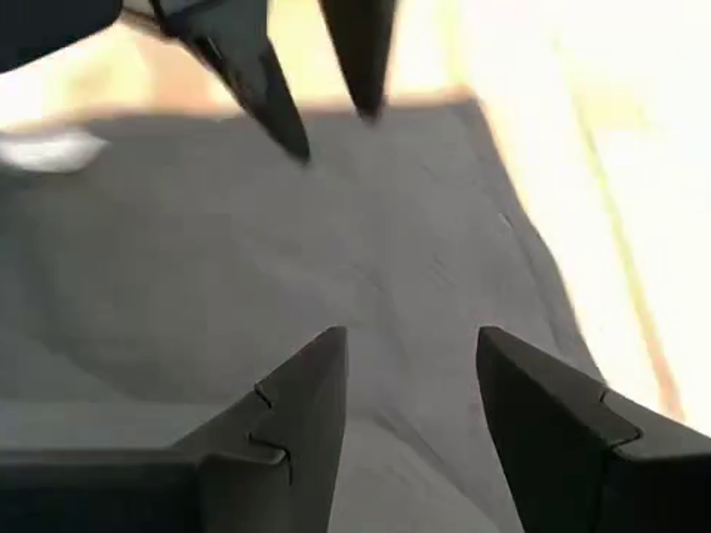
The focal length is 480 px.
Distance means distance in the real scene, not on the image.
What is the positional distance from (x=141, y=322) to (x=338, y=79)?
17.1 cm

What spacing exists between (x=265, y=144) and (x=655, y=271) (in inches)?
8.46

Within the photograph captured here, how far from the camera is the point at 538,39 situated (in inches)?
12.72

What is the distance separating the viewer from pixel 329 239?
0.227 meters

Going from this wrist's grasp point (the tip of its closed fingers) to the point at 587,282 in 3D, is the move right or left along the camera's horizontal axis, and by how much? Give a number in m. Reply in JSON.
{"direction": "right", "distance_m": 0.103}

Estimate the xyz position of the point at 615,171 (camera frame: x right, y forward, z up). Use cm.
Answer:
(15.4, 27.7, 5.6)

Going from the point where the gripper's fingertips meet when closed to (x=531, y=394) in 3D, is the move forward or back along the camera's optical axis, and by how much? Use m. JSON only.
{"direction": "back", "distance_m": 0.032}

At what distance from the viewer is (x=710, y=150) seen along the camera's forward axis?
30.0 cm

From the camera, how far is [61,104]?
0.779 ft

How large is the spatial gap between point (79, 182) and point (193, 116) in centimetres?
6.3

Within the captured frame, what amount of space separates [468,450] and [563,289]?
96 mm

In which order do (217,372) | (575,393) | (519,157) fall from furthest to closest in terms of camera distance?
(519,157)
(217,372)
(575,393)

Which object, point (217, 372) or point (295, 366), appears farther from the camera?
point (217, 372)

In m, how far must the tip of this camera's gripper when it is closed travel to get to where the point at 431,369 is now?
0.101

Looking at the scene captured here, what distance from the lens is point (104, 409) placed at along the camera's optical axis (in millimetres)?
177

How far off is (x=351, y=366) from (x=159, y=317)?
8.0cm

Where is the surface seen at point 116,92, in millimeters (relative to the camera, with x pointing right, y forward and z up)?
(-121, 246, 88)

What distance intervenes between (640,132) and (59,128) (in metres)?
0.327

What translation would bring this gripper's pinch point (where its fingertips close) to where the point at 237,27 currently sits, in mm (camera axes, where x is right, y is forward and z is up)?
(-48, 28, 86)

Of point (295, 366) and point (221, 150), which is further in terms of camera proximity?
point (221, 150)

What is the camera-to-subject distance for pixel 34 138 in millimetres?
226

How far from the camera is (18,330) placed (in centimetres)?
18.6

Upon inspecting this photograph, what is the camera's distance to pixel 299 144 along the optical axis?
18.6 centimetres

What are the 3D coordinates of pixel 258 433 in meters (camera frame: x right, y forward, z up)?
(-0.012, 0.060, -0.021)

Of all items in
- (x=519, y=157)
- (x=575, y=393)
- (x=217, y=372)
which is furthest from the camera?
(x=519, y=157)

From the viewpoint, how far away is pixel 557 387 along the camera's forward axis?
7.3cm

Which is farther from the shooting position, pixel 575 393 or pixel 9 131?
pixel 9 131
